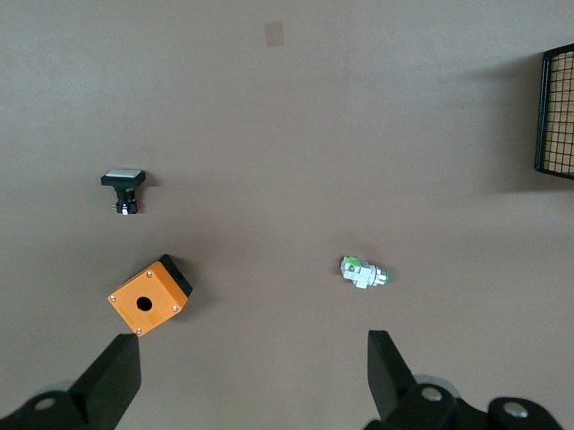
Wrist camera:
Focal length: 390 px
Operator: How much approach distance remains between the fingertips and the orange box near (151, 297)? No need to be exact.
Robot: Roughly 345 millimetres.
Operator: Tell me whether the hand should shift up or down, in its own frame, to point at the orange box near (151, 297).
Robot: Down.
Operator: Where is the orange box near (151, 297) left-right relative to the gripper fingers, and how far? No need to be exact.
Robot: 163 millimetres to the left.
